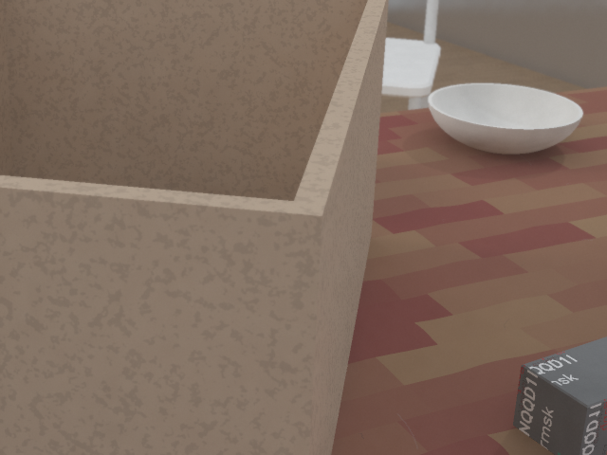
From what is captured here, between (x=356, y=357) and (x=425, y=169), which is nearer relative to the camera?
(x=356, y=357)

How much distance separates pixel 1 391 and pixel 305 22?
379mm

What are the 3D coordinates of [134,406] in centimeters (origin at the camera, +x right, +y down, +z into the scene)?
(-6.0, 6.3, 40.0)

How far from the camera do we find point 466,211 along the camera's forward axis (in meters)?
0.829

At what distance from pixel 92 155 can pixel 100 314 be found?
396mm

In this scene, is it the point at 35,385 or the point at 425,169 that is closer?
the point at 35,385

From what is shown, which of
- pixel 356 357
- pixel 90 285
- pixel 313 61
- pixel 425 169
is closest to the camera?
pixel 90 285

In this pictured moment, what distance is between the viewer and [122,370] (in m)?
0.395

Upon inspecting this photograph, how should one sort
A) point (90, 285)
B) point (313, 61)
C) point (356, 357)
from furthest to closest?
point (313, 61), point (356, 357), point (90, 285)

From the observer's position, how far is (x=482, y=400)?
589 mm

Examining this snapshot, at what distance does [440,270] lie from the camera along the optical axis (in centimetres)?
73.3

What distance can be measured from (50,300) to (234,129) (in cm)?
37.4

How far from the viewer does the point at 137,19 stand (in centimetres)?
72.7

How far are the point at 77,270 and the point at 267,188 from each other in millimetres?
385

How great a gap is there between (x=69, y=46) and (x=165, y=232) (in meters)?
0.402

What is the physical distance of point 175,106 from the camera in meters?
0.747

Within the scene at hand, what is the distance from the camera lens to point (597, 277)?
73.5cm

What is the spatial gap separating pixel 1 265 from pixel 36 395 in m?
0.051

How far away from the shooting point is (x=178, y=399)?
0.397m

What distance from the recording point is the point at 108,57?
29.12 inches

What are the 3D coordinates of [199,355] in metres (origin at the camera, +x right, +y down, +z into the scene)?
(-0.036, 0.044, 0.389)

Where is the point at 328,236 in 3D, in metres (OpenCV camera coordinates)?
(0.009, 0.003, 0.397)
